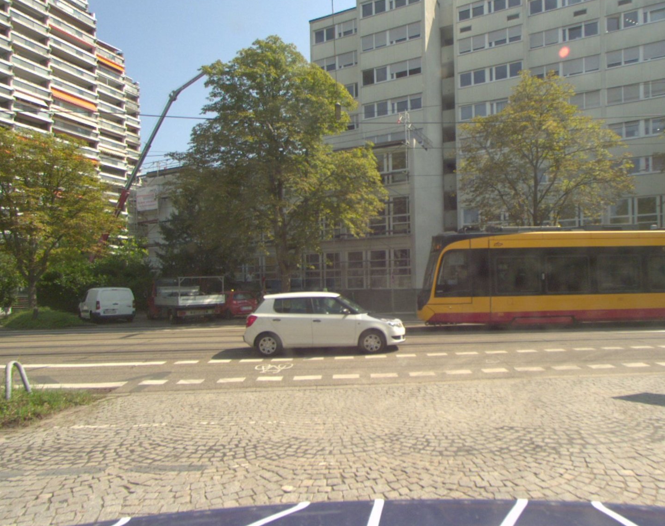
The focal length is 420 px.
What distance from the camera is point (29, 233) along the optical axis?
75.6 ft

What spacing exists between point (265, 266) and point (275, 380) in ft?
89.5

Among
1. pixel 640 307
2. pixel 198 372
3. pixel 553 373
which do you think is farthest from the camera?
pixel 640 307

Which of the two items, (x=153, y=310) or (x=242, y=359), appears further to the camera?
(x=153, y=310)

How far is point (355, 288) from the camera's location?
1234 inches

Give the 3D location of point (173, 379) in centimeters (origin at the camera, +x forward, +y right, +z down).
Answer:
(883, -315, 237)

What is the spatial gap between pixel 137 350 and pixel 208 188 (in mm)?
9066

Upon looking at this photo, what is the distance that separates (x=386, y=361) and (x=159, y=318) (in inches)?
655

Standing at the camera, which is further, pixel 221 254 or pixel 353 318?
pixel 221 254

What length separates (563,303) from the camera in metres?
13.1

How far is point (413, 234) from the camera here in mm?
29151

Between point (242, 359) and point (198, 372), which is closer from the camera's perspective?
point (198, 372)

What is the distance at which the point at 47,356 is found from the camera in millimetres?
12089

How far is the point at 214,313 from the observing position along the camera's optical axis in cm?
2043

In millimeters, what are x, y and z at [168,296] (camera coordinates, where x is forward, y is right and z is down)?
(21393, -7771, 1692)

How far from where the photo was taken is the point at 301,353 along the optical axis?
1069 cm

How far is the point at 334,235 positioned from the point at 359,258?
290 inches

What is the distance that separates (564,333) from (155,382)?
12039mm

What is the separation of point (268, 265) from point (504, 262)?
90.9ft

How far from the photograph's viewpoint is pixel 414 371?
28.3 feet

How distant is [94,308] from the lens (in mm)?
21324

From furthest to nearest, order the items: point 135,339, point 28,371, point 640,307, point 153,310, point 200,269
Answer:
point 200,269 > point 153,310 > point 135,339 > point 640,307 > point 28,371

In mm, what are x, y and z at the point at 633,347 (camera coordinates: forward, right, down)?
(9962, 7767, 2172)
